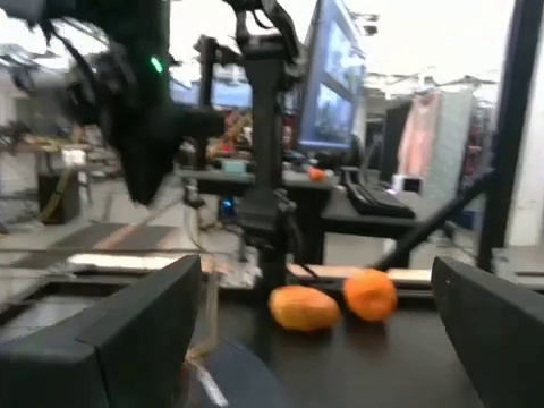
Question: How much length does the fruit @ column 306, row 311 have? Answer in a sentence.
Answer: The overall length of the fruit @ column 306, row 311 works out to 9.5 centimeters.

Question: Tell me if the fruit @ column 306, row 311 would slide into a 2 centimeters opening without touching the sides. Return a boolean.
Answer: false

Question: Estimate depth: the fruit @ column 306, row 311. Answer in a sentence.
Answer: The fruit @ column 306, row 311 sits 49.8 centimeters from the camera.

